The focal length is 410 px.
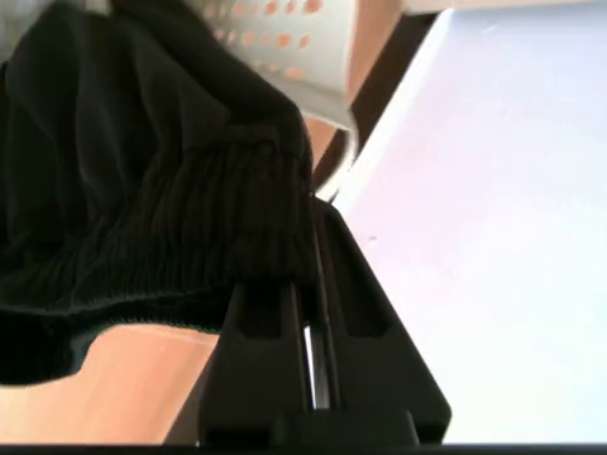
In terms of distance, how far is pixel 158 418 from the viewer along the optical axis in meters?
0.903

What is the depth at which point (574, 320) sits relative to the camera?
1.648 feet

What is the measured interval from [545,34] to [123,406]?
1004 mm

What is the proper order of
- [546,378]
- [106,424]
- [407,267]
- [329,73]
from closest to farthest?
1. [329,73]
2. [546,378]
3. [407,267]
4. [106,424]

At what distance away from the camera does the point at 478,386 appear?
1.787ft

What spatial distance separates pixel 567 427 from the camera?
18.71 inches

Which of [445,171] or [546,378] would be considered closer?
[546,378]

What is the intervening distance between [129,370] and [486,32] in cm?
89.2

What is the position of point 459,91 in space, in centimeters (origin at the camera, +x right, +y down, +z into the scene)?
(25.8, -22.6, 70.5)

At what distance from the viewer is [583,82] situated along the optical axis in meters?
0.581

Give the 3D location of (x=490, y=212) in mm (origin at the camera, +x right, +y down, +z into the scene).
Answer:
(264, -21, 607)

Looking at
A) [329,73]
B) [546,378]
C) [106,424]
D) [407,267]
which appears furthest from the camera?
[106,424]

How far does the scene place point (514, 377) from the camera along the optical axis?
20.60 inches

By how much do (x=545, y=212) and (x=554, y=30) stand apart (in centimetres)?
28.2

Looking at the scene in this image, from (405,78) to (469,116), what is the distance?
16.5cm

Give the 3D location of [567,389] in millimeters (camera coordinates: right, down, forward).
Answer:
(296, 183, 486)

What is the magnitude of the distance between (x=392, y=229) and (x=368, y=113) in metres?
0.249

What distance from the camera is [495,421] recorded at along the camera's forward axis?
1.706ft

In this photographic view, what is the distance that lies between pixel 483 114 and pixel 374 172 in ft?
0.647

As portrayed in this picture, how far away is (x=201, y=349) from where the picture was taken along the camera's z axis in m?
0.892

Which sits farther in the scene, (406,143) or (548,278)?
(406,143)

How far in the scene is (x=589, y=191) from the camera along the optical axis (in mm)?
536

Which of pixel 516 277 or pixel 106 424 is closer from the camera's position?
pixel 516 277
